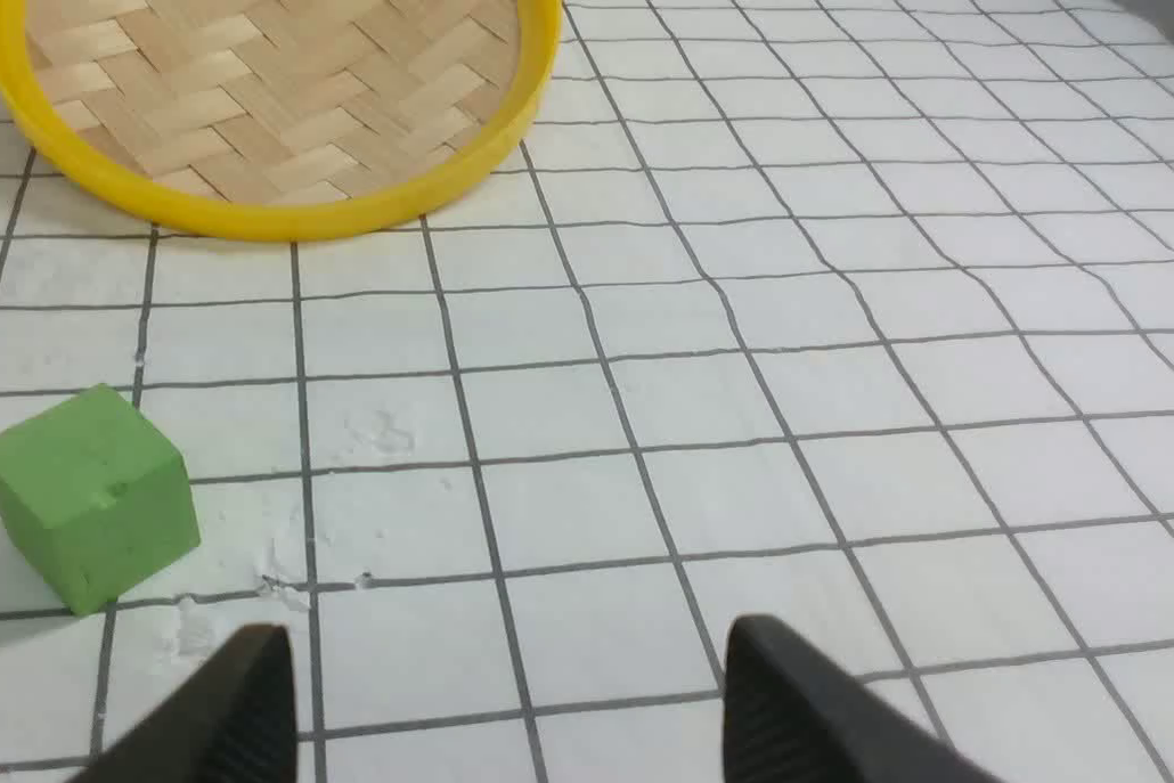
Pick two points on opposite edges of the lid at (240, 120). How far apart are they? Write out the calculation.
Real size ≈ 17.8 cm
Opposite edges: (15, 120), (531, 120)
Apparent size = 531 − 15 = 516 px
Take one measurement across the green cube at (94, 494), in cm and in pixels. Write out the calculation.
Real size ≈ 4.6 cm
Opposite edges: (47, 408), (142, 581)
Apparent size = √((142 − 47)² + (581 − 408)²) = 197 px
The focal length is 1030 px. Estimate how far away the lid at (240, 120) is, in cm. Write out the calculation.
Depth = focal length × real size / apparent size = 1030 × 17.8 / 516 = 35.5 cm
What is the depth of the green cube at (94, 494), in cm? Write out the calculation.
Depth = focal length × real size / apparent size = 1030 × 4.6 / 197 = 24.1 cm
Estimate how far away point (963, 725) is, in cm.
23.6
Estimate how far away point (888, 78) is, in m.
0.479
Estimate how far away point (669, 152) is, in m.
0.420
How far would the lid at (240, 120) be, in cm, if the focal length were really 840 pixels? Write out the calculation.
Depth = focal length × real size / apparent size = 840 × 17.8 / 516 = 29.0 cm
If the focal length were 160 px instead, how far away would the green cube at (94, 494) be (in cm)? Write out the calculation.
Depth = focal length × real size / apparent size = 160 × 4.6 / 197 = 3.7 cm
